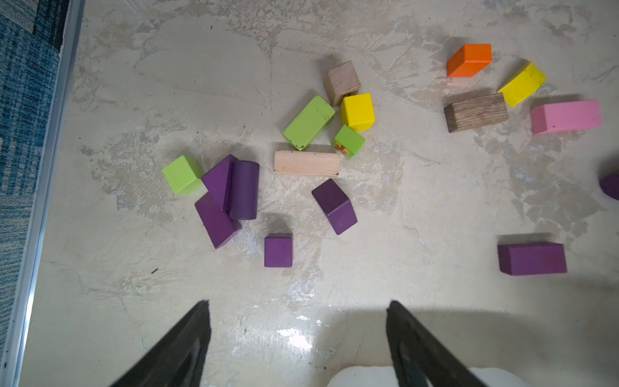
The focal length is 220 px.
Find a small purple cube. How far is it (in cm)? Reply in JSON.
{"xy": [278, 242], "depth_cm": 22.6}
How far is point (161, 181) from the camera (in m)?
0.264
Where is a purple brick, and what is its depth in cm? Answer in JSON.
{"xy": [529, 258], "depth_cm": 23.3}
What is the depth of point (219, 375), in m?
0.248
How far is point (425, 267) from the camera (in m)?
0.250
